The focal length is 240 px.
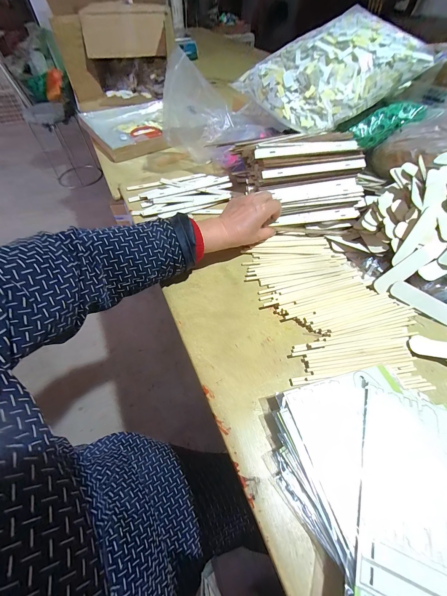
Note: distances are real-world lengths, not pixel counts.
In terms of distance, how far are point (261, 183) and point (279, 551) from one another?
0.535 m

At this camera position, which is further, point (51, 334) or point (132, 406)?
point (132, 406)

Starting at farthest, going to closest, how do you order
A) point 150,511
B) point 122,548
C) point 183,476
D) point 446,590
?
point 183,476 → point 150,511 → point 122,548 → point 446,590

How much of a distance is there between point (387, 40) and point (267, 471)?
0.820 m

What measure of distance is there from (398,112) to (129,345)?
1201 mm

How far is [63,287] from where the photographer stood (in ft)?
0.844

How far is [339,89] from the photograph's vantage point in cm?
53.4

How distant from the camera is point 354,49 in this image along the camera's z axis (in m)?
0.523

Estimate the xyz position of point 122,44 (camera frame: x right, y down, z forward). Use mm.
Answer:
(-342, -850, 848)

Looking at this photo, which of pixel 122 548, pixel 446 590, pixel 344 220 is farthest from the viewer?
pixel 344 220

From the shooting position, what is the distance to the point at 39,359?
977 millimetres

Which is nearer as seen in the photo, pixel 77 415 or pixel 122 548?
pixel 122 548

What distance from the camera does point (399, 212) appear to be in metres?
0.427

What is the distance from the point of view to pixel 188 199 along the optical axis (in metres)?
0.540

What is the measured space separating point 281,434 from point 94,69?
4.583ft

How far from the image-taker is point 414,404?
27.0cm

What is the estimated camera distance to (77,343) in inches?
41.64

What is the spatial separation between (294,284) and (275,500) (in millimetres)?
297

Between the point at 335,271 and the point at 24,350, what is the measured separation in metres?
0.448

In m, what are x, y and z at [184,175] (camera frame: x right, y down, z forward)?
(-0.099, -0.302, 0.613)

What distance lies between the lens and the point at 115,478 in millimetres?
330

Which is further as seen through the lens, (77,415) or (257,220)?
(77,415)

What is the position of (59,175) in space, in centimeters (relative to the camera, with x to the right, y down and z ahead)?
(-124.6, -92.1, 183.2)
